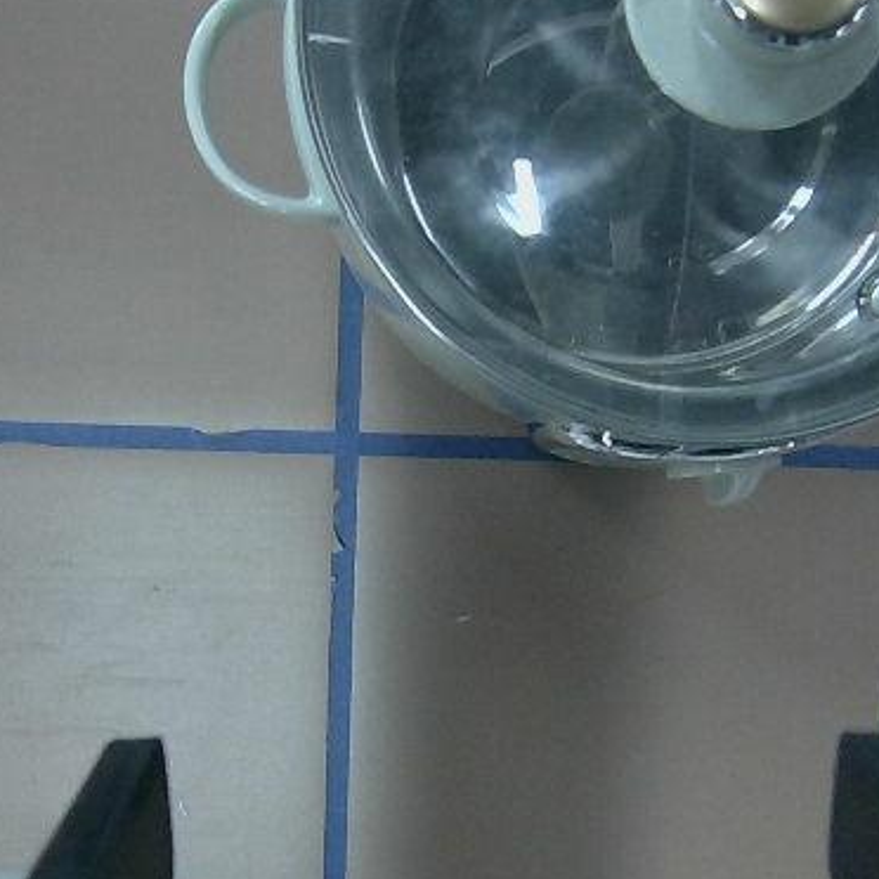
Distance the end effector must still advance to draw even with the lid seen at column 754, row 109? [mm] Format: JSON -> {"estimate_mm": 145}
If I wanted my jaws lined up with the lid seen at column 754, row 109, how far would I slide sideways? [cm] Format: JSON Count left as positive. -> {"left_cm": -6.9}
